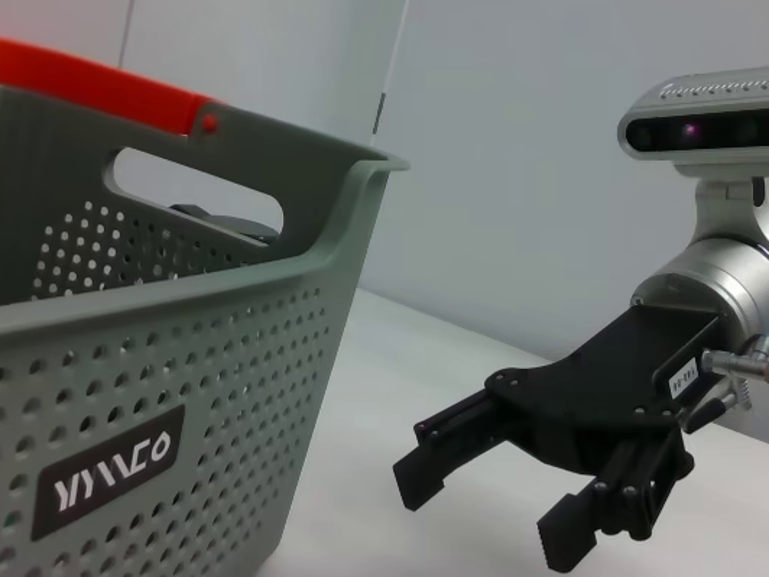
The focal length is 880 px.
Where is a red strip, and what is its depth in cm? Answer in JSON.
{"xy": [64, 73], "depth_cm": 47.5}
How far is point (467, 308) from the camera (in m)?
0.910
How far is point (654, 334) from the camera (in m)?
0.401
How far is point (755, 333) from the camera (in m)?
0.406
